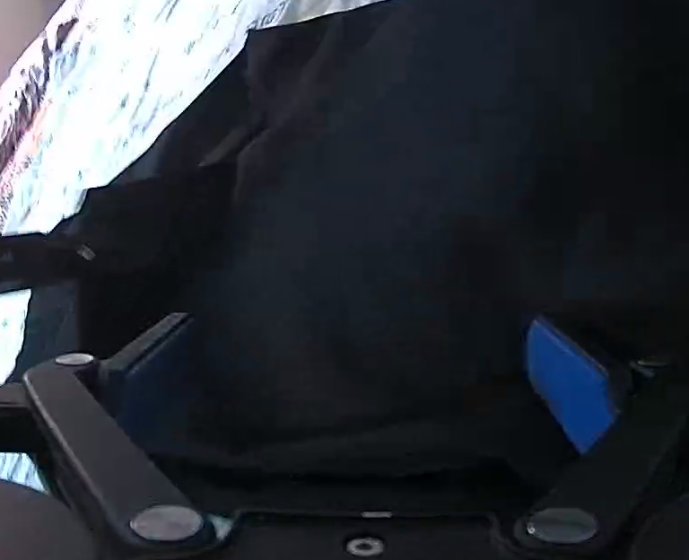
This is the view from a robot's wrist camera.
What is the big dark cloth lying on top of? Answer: The dark cloth is lying on a pale, patterned surface that looks like fabric.
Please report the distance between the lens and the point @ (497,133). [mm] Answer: roughly 172 mm
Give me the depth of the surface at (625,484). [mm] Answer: roughly 65 mm
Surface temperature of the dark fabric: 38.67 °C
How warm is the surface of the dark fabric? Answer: The surface of the dark fabric is at 38.67 °C.
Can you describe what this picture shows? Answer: A black gripper with blue pads on its two fingers is held open over a large piece of dark fabric, with a bright patterned surface showing at the upper left.
